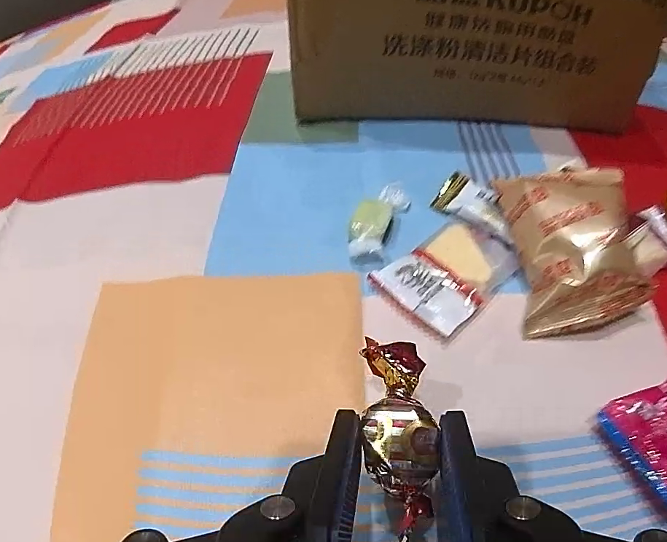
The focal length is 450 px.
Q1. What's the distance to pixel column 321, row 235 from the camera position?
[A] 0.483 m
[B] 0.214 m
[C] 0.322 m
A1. B

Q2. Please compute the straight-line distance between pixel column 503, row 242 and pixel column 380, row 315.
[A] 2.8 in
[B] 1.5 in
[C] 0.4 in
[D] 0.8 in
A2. A

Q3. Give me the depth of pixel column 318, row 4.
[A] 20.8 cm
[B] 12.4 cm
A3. A

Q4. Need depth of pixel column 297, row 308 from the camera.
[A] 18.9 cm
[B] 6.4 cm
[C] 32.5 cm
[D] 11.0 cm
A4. A

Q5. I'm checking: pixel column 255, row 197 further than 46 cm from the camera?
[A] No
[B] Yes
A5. A

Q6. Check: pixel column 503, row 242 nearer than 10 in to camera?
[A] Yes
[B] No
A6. A

